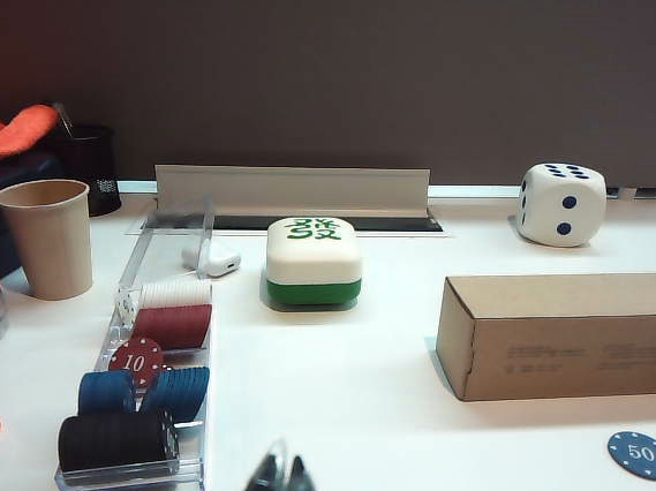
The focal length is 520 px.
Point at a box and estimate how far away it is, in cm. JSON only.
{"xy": [582, 334], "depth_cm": 35.5}
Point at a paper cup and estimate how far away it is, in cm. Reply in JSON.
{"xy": [47, 214], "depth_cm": 43.6}
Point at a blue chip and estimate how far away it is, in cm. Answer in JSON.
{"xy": [636, 451], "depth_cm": 33.0}
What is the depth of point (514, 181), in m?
0.762
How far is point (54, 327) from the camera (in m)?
0.437
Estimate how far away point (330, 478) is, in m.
0.305
